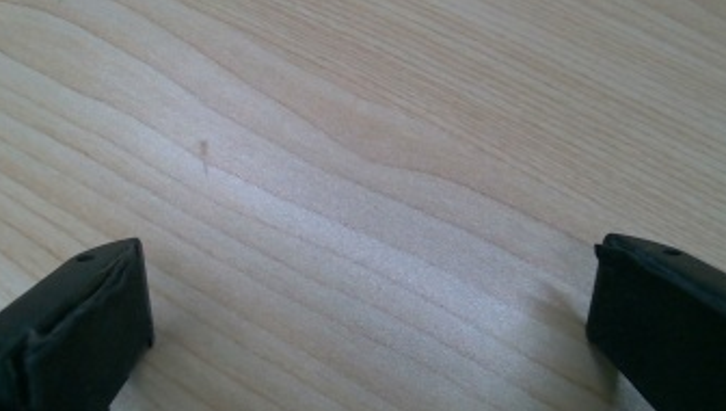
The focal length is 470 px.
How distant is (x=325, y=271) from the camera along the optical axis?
0.107m

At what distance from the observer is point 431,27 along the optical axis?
0.476 feet

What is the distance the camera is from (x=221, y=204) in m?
0.113

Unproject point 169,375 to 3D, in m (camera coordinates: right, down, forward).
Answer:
(-0.041, 0.036, 0.094)

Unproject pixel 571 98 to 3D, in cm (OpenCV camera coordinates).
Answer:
(5.8, -3.0, 13.6)

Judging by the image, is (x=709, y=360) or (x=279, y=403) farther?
(x=279, y=403)

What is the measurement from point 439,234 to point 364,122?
1.45 inches

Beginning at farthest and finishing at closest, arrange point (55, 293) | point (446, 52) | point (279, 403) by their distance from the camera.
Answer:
point (446, 52), point (279, 403), point (55, 293)

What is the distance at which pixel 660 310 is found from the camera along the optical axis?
0.242ft

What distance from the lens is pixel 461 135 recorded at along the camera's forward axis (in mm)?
127

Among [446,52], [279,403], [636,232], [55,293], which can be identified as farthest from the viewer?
[446,52]

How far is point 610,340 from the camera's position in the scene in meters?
0.086

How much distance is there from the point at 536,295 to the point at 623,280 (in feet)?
0.095

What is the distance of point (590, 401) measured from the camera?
0.323 feet

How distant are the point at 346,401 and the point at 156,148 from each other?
0.256 ft

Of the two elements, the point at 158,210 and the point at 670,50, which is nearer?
the point at 158,210

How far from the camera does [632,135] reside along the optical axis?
5.15 inches

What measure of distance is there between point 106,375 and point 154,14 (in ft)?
0.377

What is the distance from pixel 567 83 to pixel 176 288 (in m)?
0.118

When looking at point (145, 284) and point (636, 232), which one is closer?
point (145, 284)

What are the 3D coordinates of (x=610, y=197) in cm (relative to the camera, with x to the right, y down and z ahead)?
(6.1, -0.2, 12.2)

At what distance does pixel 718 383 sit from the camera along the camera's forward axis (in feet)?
0.213

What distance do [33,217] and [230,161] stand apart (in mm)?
49
